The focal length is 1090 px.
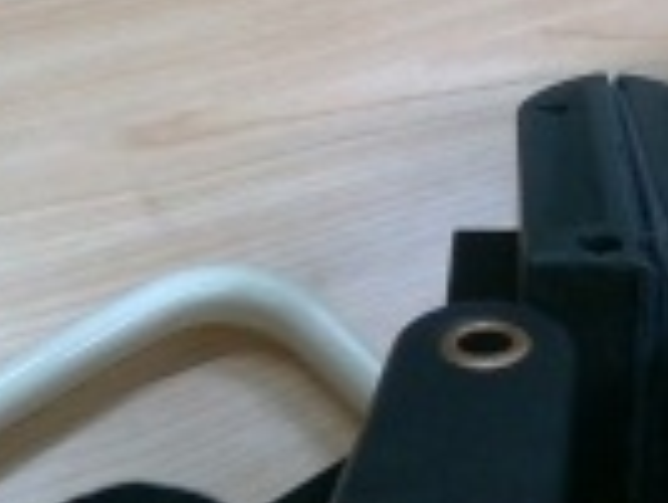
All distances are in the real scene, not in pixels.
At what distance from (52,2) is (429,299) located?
0.380 ft

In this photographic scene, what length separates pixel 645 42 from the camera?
300mm

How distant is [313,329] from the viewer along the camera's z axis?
0.221 metres

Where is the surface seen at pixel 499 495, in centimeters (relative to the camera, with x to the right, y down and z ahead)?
(0.9, 1.3, 6.1)

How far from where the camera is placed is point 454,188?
262 mm

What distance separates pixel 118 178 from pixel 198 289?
0.038m

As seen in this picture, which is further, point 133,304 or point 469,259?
point 133,304

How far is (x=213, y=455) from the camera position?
22.0 centimetres

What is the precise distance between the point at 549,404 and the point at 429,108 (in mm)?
211

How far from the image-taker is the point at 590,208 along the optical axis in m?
0.089

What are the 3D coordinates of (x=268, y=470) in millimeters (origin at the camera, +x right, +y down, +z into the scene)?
(-11, 41, 220)

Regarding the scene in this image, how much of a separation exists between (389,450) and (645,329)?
2.6 cm

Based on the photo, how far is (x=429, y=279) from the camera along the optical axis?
24.8cm

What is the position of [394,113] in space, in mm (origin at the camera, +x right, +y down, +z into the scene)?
(16, -35, 271)

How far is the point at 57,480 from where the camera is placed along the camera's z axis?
21.4 centimetres

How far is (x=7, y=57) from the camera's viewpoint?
0.851 feet

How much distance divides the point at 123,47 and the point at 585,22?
12.6 cm

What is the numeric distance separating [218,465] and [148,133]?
79mm

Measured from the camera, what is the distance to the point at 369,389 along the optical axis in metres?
0.218
